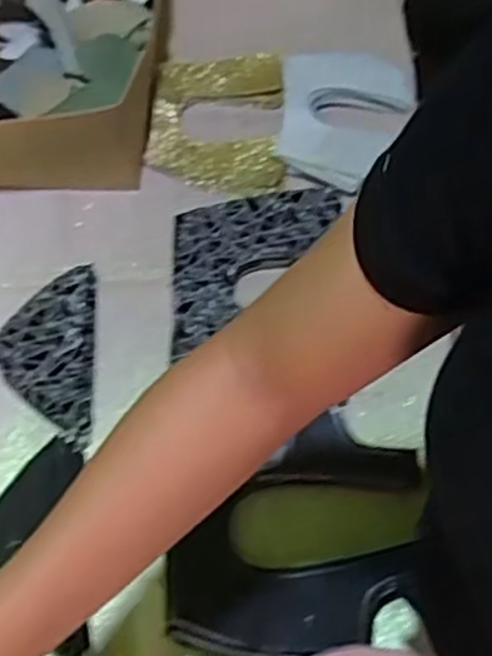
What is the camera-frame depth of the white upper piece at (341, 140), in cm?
77.3
